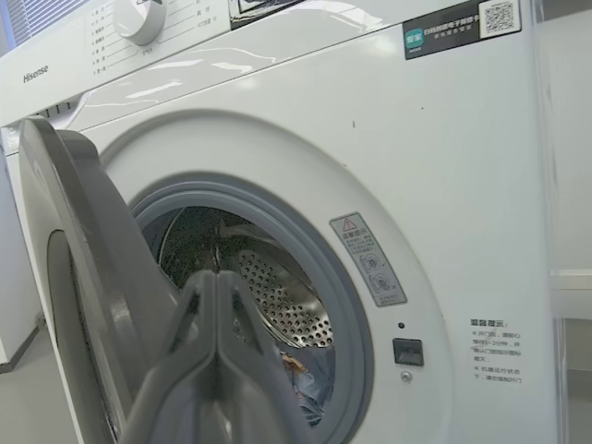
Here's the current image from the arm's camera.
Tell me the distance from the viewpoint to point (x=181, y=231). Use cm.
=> 44.2 cm
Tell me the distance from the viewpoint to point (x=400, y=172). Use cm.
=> 31.6 cm
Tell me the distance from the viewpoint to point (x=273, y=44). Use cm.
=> 33.3 cm
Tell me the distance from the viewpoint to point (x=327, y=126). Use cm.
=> 32.5 cm
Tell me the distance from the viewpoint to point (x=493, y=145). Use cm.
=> 28.9 cm
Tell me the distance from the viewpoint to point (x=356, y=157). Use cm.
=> 32.3 cm
